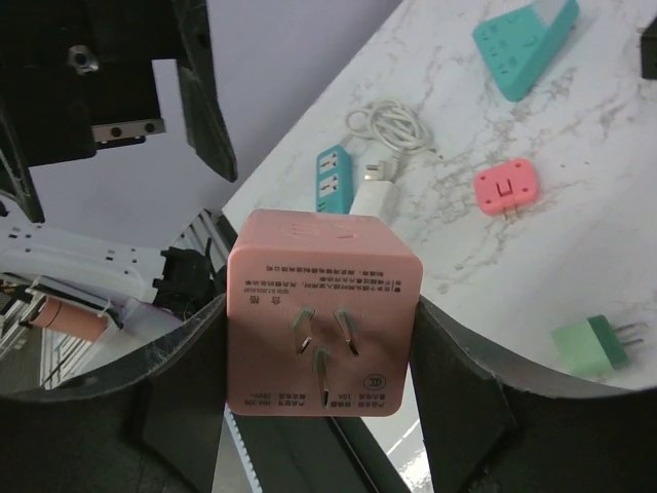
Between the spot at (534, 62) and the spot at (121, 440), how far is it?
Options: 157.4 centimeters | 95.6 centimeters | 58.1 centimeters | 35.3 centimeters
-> 58.1 centimeters
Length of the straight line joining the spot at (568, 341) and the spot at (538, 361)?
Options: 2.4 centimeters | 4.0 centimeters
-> 4.0 centimeters
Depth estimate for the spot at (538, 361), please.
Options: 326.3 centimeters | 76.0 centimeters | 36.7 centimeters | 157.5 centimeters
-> 36.7 centimeters
